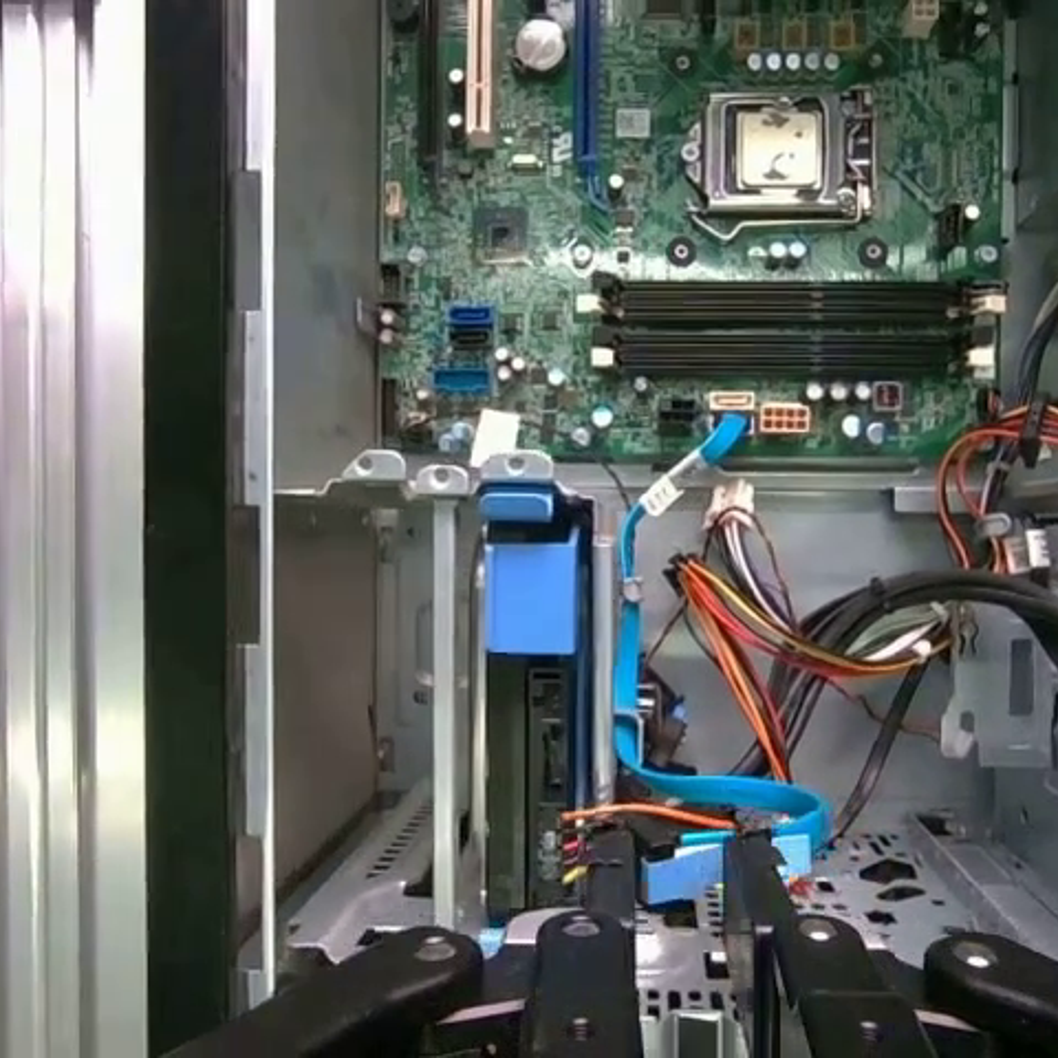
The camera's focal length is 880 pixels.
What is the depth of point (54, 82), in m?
0.37
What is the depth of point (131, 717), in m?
0.38
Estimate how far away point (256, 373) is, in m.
0.20
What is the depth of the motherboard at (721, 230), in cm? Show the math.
Real span ≈ 24.5 cm
Opposite edges: (382, 230), (1001, 230)
Apparent span = 1001 - 382 = 619 px
Distance = focal length · real span / apparent span = 880 · 24.5 / 619 = 34.8 cm
